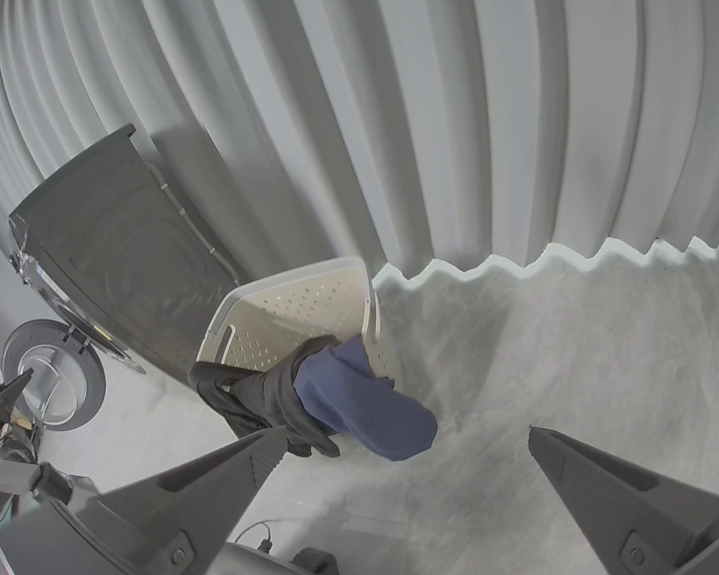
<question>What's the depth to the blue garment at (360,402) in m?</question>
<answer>about 0.350 m</answer>
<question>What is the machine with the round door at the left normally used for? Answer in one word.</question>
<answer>Laundry</answer>
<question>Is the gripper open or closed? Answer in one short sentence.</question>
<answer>The gripper is open.</answer>
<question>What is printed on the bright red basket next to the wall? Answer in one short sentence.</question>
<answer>The basket is not red; it is a pale cream colour with small holes in it.</answer>
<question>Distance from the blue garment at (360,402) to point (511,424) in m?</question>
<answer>about 0.403 m</answer>
